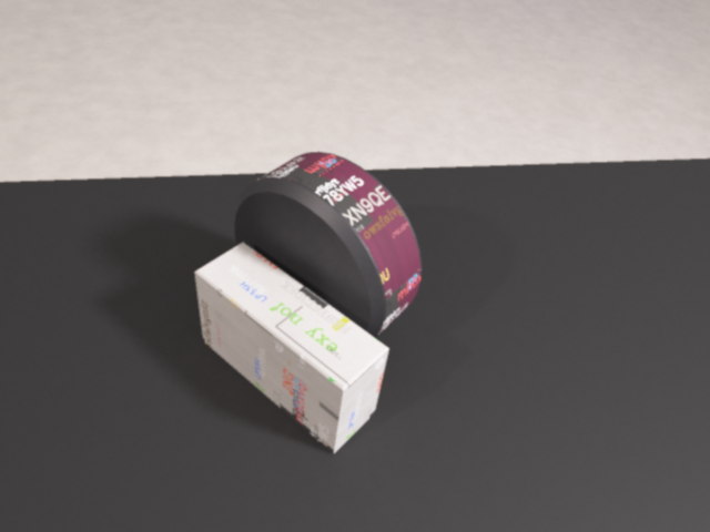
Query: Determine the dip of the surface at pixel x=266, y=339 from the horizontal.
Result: 90°
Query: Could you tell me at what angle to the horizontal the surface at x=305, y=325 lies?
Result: 0°
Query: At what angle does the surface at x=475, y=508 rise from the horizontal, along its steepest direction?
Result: 0°
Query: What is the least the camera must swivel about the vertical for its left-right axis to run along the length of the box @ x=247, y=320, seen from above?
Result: 41°
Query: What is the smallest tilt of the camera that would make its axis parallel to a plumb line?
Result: 45°
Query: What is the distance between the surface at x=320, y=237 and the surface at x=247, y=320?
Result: 4.3 centimeters
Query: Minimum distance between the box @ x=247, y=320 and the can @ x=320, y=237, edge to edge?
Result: 0.5 centimeters
